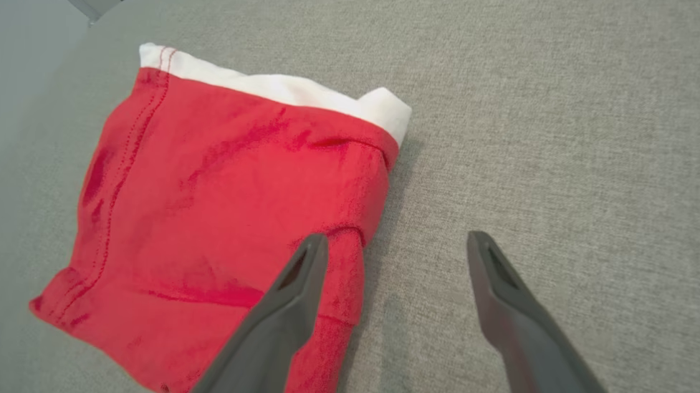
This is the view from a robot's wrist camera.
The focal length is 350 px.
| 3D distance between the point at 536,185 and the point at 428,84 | 83 mm |
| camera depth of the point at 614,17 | 167 mm |
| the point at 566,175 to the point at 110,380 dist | 264 mm |
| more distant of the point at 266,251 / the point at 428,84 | the point at 428,84 |
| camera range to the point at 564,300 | 121 mm |
